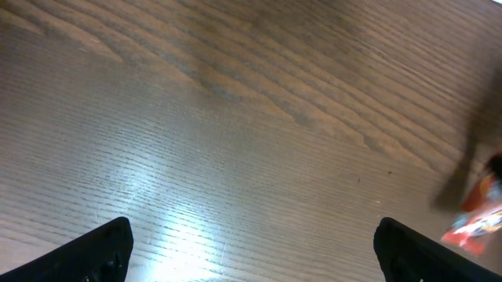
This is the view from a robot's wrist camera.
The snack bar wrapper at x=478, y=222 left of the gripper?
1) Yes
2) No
2
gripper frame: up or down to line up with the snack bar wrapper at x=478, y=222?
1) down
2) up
1
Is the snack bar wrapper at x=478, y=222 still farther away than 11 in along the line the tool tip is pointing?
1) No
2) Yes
1
